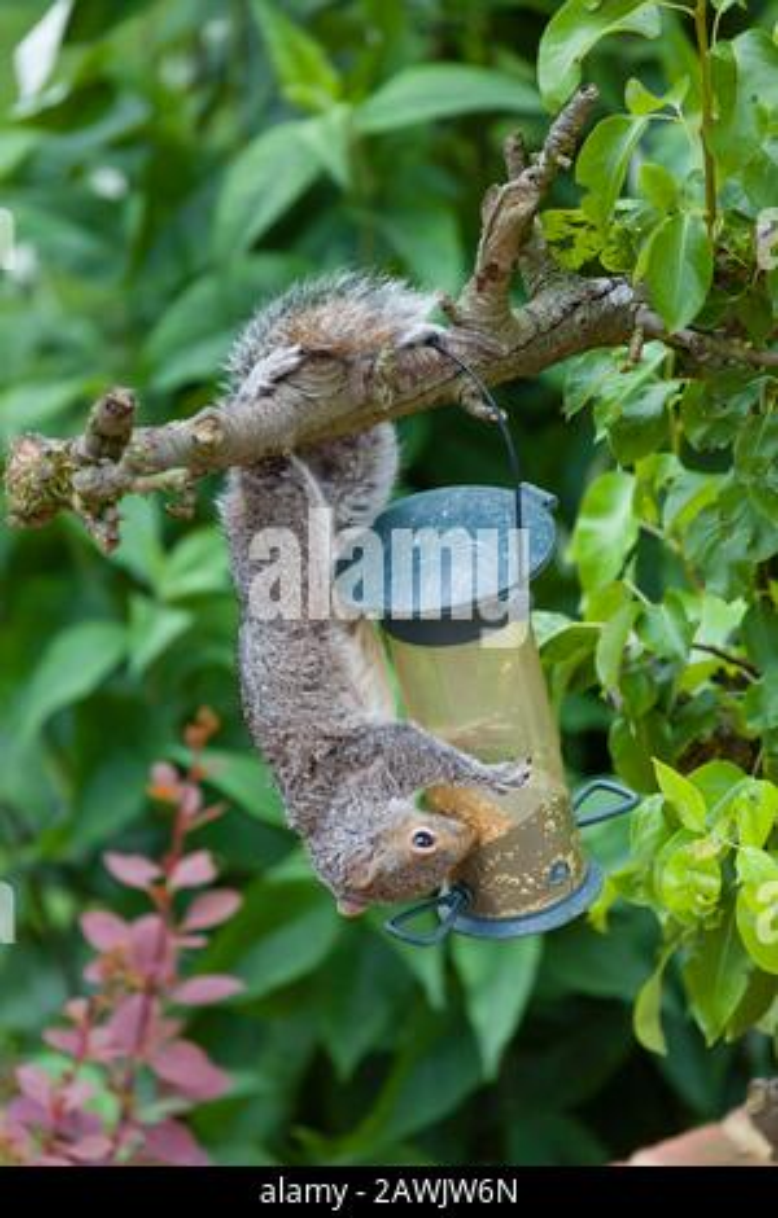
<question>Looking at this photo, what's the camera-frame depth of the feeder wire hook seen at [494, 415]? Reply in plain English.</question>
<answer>The feeder wire hook seen at [494, 415] sits about 1.52 m away.</answer>
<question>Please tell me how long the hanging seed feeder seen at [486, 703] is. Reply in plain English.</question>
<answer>Roughly 0.21 m.</answer>
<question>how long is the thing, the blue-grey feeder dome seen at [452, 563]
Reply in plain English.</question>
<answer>I'd guess 0.10 m.</answer>
